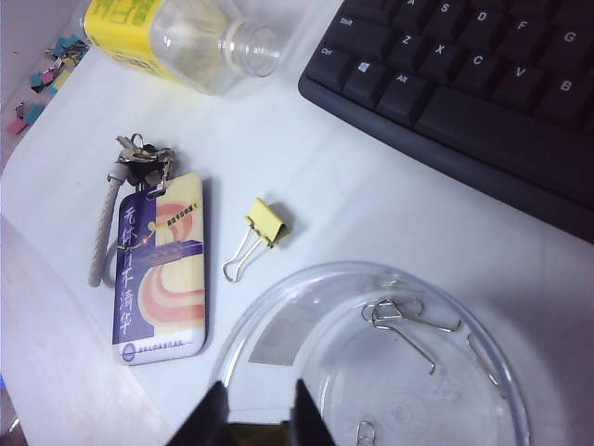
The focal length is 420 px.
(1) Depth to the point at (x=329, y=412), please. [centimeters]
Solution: 18.9 cm from the camera.
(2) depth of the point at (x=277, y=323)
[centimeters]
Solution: 21.5 cm, roughly.
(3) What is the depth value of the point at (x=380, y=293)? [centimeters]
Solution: Roughly 19.4 cm.
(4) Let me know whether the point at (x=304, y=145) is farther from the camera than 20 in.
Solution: No.
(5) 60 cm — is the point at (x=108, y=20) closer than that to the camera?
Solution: Yes.
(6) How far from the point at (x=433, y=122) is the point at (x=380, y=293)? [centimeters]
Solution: Estimated: 8.1 cm.
